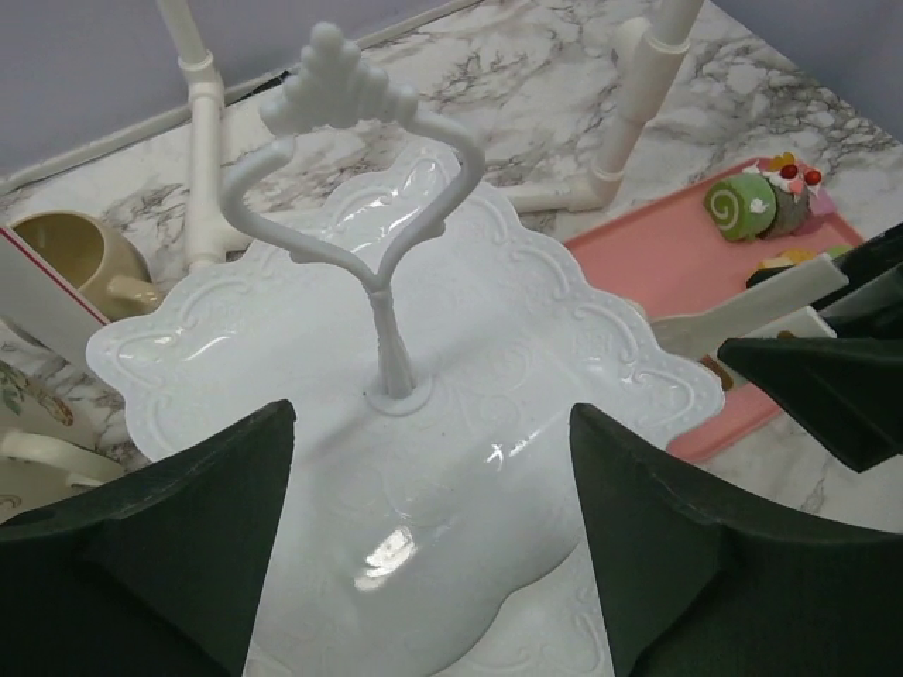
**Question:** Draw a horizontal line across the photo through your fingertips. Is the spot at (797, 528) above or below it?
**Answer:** In the photo, the spot at (797, 528) is below the fingertips.

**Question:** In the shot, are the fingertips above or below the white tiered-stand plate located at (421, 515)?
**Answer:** In the shot, the fingertips are above the white tiered-stand plate located at (421, 515).

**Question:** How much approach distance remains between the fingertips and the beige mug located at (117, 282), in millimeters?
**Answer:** I'd say 205 mm.

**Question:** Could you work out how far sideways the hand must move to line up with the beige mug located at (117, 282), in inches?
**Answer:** It's 9.3 in to the left.

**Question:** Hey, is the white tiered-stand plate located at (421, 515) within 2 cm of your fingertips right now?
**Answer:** No

